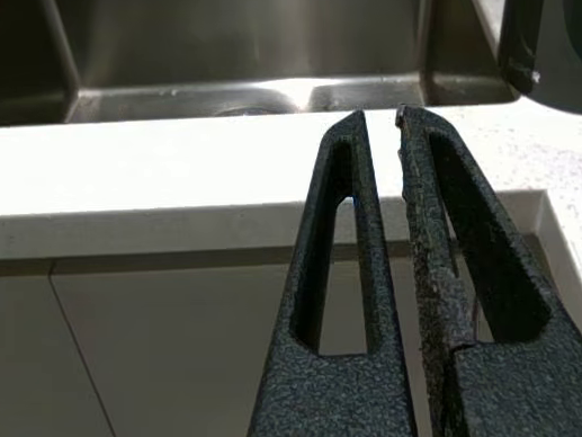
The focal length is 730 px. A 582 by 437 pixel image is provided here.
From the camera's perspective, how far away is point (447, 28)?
0.79 meters

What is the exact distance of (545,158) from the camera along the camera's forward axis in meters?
0.47

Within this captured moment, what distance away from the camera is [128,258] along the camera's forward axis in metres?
0.51

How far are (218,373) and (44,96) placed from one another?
43.1 centimetres

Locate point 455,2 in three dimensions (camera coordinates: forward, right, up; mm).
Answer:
(751, 176, 230)

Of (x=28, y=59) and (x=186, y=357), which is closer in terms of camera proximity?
(x=186, y=357)

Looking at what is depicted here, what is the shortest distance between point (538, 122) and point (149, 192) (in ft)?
0.90

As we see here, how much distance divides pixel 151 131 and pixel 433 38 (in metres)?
0.46

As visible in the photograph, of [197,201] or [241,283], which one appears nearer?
[197,201]

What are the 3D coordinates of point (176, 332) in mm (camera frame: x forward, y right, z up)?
(569, -86, -86)

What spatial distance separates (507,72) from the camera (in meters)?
0.54

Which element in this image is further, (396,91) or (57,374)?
(396,91)

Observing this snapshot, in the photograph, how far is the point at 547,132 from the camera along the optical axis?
0.49m

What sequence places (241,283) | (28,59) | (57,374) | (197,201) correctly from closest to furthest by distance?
(197,201), (241,283), (57,374), (28,59)

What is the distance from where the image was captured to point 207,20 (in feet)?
2.88

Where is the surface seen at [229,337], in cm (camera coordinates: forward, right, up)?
(57.1, -4.7, -9.0)

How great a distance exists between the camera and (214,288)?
535 mm

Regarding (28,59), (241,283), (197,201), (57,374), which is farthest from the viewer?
(28,59)

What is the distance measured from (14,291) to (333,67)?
516 millimetres

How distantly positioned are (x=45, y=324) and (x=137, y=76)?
1.489ft

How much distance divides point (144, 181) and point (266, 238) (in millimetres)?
89

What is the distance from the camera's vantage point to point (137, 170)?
0.50 metres

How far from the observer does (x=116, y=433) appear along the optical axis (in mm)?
661
